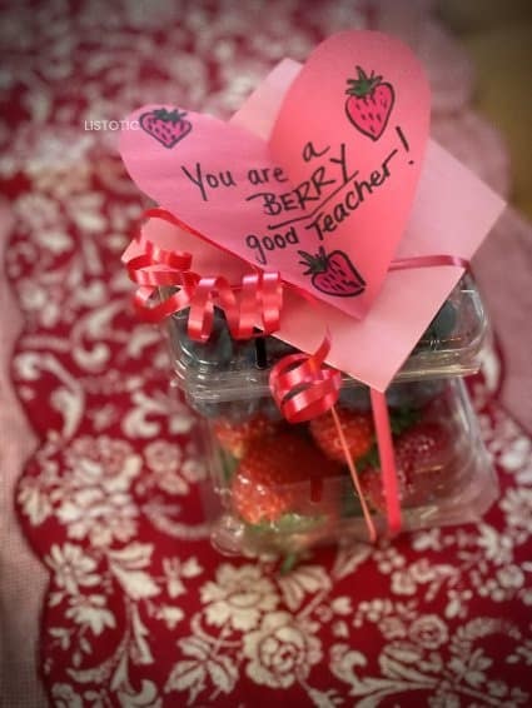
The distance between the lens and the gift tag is 0.474 m.
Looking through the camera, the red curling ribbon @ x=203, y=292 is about 0.444 m away.
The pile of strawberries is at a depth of 0.504 m.
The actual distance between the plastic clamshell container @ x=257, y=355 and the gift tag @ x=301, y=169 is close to 0.069 m.
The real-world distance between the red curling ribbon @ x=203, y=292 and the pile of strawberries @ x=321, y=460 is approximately 0.096 m.
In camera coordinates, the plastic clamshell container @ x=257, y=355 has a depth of 0.470 m.
